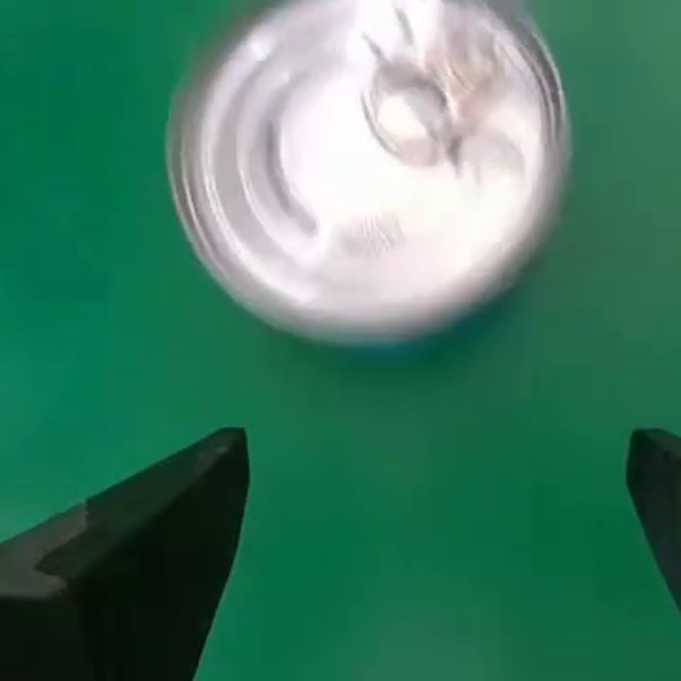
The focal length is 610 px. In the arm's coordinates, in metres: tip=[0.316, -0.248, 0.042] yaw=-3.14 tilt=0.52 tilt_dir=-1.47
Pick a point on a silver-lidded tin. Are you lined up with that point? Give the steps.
Silver-lidded tin: at (394, 140)
Going straight down, the gripper lands at: (436, 451)
Offset right in the picture ≈ -0.009 m
Offset up in the picture ≈ 0.062 m
Picture right, in the arm's axes = (cos(yaw), sin(yaw)) = (cos(-3.14), sin(-3.14)) = (-1.000, -0.002)
Picture up, in the arm's axes = (-sin(yaw), cos(yaw)) = (0.002, -1.000)
Move = offset right · picture right + offset up · picture up = -0.009 · (-1.000, -0.002) + 0.062 · (0.002, -1.000) = (0.009, -0.062) m
Goal = tip + move = (0.316, -0.248) + (0.009, -0.062) = (0.325, -0.310) m
Length of the move = √(0.009² + (-0.062)²) = 0.063 m
Lined up (within 0.02 m)? 0.063 ≥ 0.02, so no
